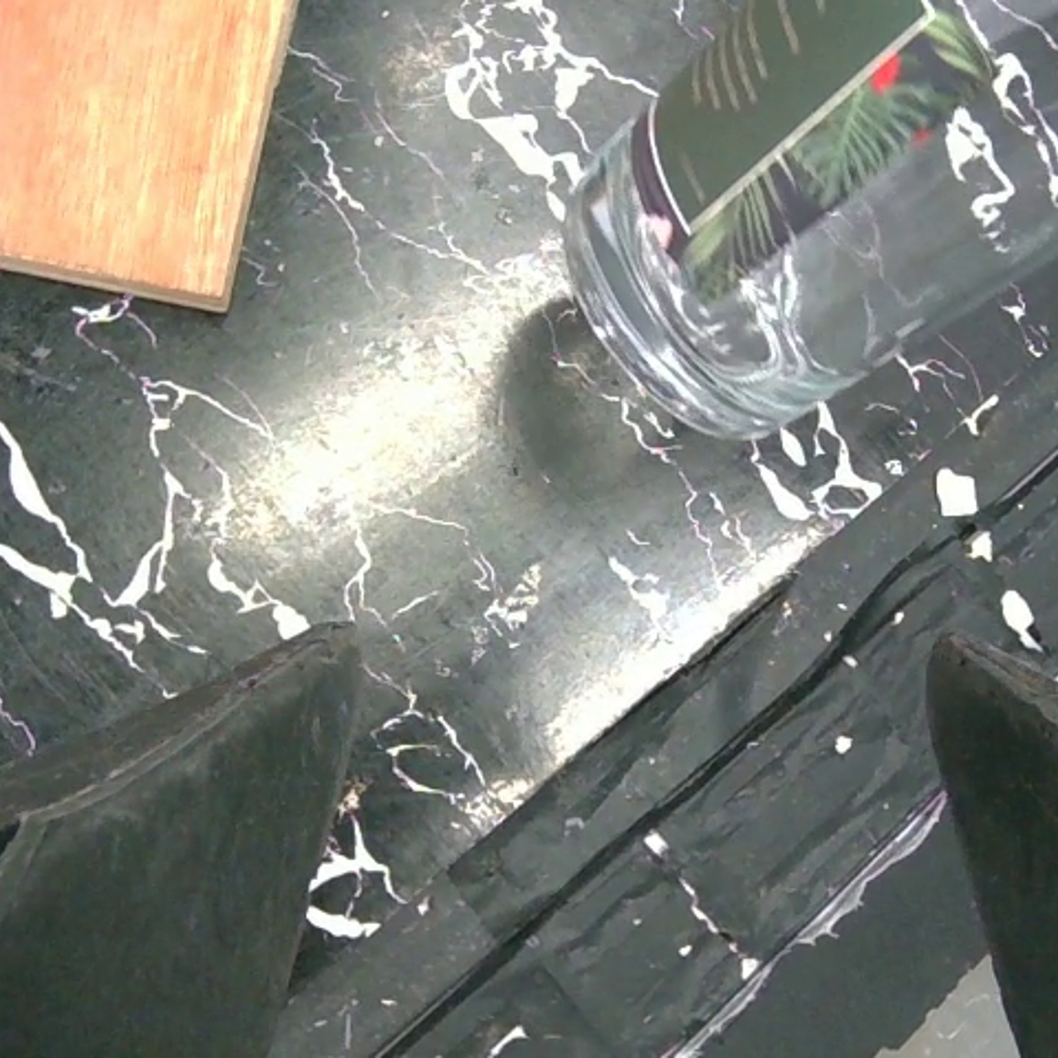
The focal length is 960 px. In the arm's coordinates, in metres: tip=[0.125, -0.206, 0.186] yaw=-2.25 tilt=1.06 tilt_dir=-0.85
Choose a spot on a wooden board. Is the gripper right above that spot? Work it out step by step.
Wooden board: pixel (14, 133)
Spot straight below the gripper: (494, 669)
Offset right in the image ≈ -0.150 m
Offset up in the image ≈ 0.155 m
Image right, in the arm's axes = (cos(yaw), sin(yaw)) = (cos(-2.25), sin(-2.25)) = (-0.628, -0.778)
Image up, in the arm's axes = (-sin(yaw), cos(yaw)) = (0.778, -0.628)
Move = offset right · image right + offset up · image up = -0.150 · (-0.628, -0.778) + 0.155 · (0.778, -0.628) = (0.215, 0.019) m
Target = tip + move = (0.125, -0.206) + (0.215, 0.019) = (0.340, -0.187) m
Distance to move = √(0.215² + 0.019²) = 0.216 m
Lined up (within 0.02 m)? 0.216 ≥ 0.02, so no
